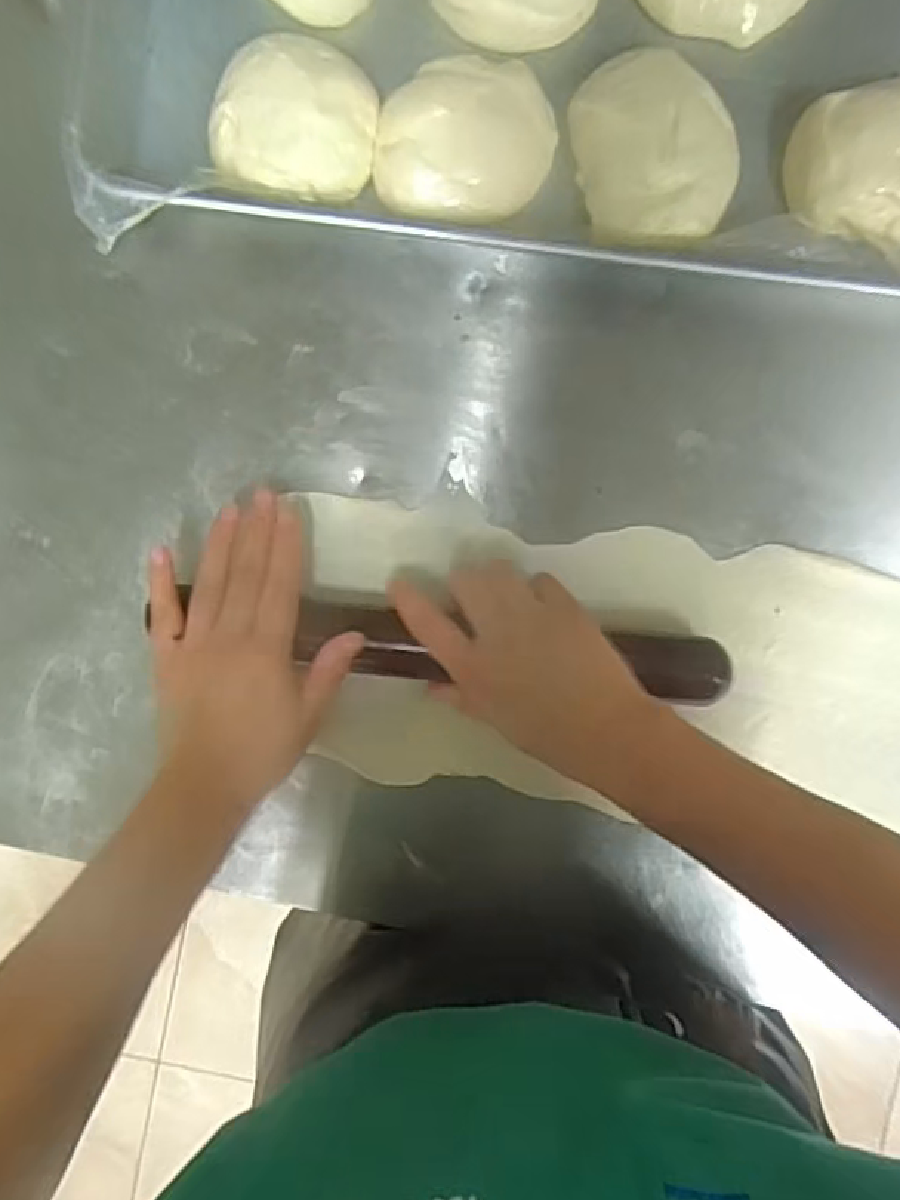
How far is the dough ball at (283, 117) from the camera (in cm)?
46.0
